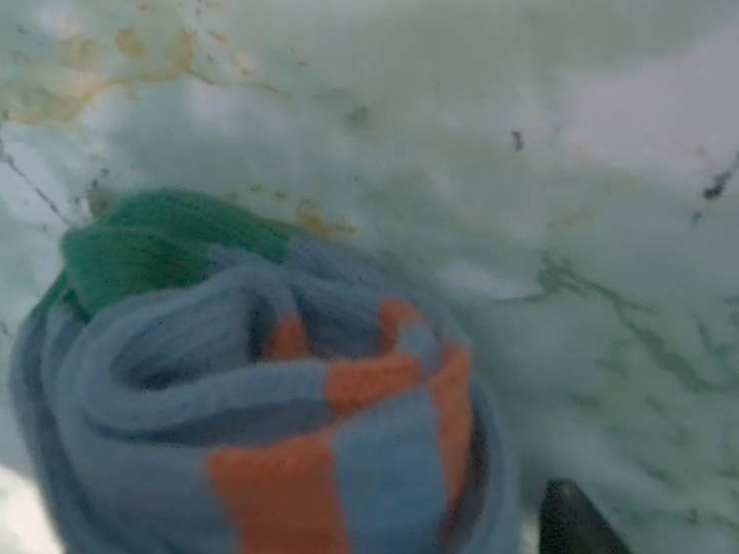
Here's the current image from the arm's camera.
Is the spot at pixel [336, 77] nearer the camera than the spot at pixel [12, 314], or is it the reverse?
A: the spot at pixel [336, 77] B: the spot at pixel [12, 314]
A: the spot at pixel [336, 77]
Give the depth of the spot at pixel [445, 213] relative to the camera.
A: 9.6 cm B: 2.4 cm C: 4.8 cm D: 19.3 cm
A: 9.6 cm
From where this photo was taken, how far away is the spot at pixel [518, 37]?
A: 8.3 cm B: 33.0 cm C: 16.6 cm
A: 8.3 cm
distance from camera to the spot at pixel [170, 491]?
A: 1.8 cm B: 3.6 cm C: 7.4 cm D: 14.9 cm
C: 7.4 cm
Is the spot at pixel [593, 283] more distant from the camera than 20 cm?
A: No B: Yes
A: No
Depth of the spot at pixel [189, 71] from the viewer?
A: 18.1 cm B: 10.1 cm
B: 10.1 cm
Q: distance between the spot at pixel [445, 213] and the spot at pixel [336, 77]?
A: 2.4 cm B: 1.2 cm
A: 2.4 cm
